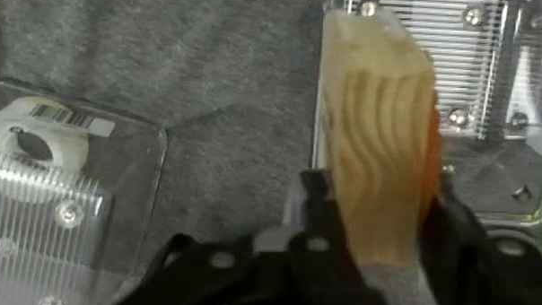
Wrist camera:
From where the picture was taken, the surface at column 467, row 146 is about 34.4 cm away.
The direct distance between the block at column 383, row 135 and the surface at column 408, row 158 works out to 0.8 cm.
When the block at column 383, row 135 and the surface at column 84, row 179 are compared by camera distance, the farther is the surface at column 84, row 179.
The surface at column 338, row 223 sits 13.9 cm from the camera.
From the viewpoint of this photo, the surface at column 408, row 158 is 15.5 cm away.
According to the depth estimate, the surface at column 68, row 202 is 29.2 cm from the camera.
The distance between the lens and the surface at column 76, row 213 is 29.2 cm.
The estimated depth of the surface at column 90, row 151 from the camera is 32.3 cm.
